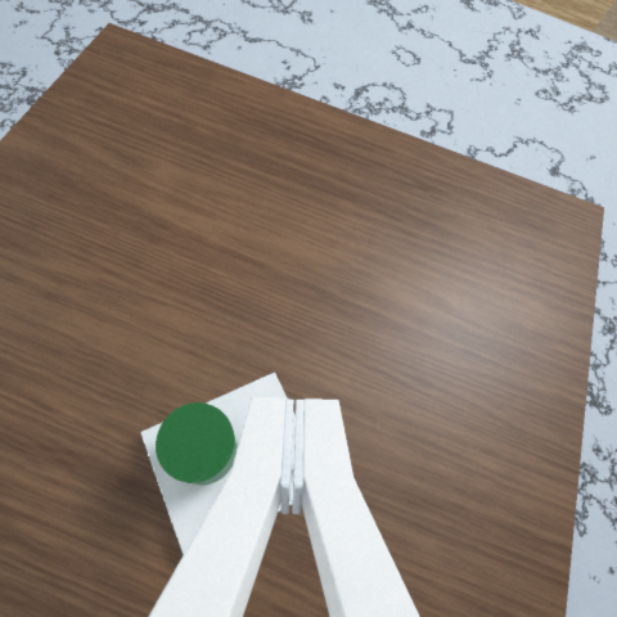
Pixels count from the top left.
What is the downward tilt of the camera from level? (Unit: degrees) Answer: Around 66 deg
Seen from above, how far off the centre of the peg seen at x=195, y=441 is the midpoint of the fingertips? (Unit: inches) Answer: Around 1.4 inches
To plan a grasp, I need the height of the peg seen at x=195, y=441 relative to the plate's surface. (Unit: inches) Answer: Around 1.8 inches
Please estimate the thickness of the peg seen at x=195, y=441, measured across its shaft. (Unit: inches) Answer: Around 1.3 inches
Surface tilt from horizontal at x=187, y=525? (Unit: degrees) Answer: Around 0 deg
